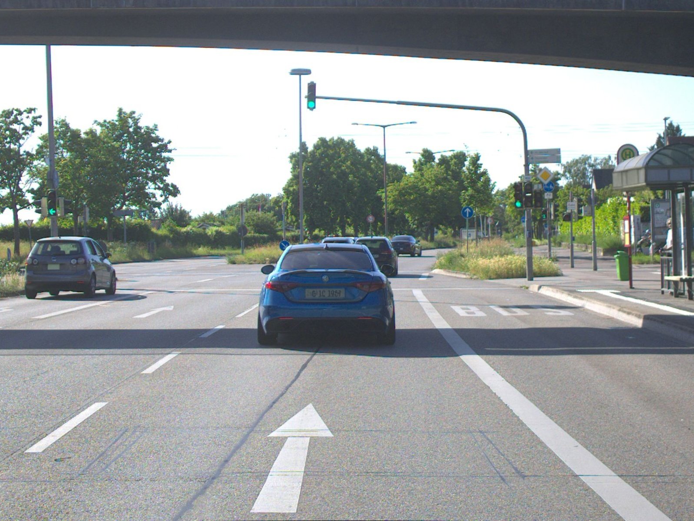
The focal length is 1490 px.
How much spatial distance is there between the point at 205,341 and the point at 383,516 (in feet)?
42.9

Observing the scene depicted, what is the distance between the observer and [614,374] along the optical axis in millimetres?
15960

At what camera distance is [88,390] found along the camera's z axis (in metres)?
14.9

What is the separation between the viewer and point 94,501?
28.6 ft

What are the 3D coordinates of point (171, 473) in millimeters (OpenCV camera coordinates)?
(-1153, 1394, 9777)

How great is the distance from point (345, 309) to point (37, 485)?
990cm

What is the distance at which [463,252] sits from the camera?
58.3m

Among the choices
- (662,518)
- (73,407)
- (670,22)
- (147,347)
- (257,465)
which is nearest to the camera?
(662,518)

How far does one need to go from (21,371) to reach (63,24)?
45.3 ft

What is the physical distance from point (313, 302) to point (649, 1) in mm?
11843

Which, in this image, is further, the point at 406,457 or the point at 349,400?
the point at 349,400

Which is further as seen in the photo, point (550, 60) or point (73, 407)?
point (550, 60)

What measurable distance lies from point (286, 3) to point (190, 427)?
56.0 ft

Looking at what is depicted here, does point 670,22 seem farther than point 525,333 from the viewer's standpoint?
Yes

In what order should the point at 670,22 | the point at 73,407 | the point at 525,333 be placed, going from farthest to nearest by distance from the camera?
the point at 670,22 → the point at 525,333 → the point at 73,407

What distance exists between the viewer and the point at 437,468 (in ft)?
32.5

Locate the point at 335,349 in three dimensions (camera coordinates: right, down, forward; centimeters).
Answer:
(-15, 115, 1941)

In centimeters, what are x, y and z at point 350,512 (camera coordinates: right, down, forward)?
(2, 142, 844)

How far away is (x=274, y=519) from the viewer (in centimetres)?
822

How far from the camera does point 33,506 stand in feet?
27.8

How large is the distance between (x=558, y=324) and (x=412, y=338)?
12.5 ft

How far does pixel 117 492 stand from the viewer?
9.05 metres

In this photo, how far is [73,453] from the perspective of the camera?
417 inches
